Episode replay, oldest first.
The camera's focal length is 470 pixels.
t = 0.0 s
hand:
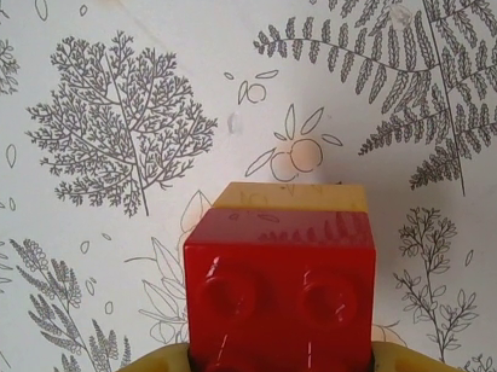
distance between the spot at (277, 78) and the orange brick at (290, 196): 0.050 meters
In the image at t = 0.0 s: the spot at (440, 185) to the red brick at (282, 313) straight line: 0.084 meters
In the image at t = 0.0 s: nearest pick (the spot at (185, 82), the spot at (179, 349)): the spot at (179, 349)
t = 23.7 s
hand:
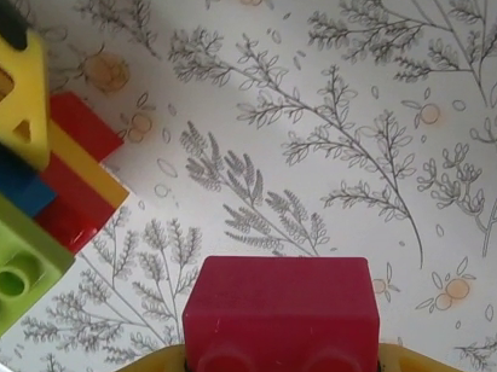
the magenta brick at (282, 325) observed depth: 0.074 meters
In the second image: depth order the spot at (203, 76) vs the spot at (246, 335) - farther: the spot at (203, 76)
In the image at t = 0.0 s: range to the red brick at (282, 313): 0.082 meters
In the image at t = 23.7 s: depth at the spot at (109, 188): 0.162 meters
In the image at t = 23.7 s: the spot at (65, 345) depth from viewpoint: 0.247 meters
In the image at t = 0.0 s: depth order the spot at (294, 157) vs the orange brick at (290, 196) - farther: the spot at (294, 157)
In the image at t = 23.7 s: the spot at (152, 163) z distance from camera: 0.219 meters
